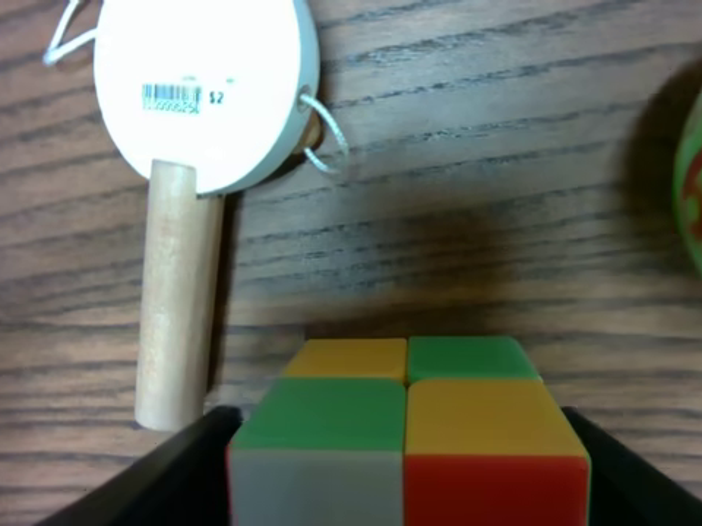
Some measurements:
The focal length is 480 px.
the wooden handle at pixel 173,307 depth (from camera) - 104 mm
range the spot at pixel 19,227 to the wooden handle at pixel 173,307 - 49 mm
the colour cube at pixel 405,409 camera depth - 75 mm
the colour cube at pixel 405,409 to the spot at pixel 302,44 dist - 67 mm
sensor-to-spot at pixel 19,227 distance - 120 mm
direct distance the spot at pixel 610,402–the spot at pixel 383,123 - 84 mm
